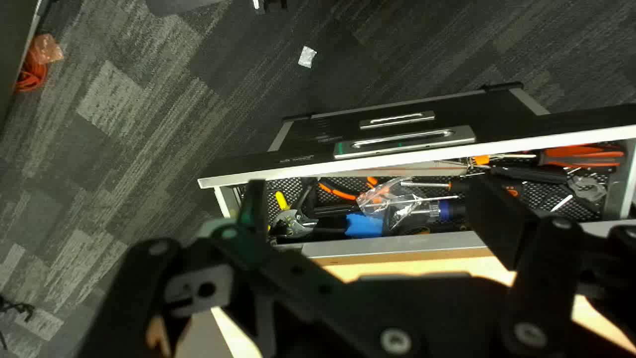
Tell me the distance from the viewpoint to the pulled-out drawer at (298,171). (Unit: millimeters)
626 mm
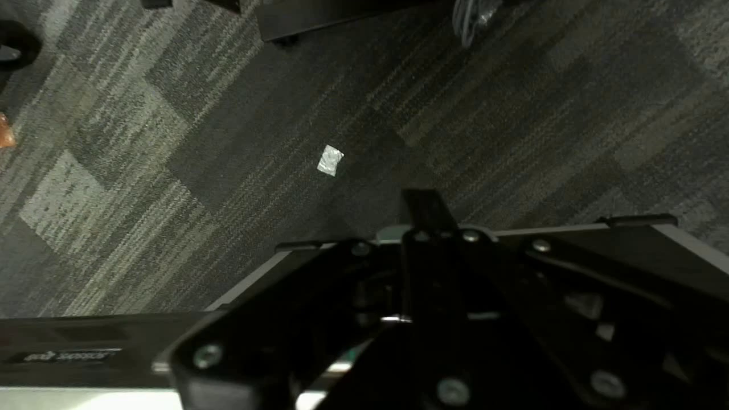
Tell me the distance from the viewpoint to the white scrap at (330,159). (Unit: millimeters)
955 mm
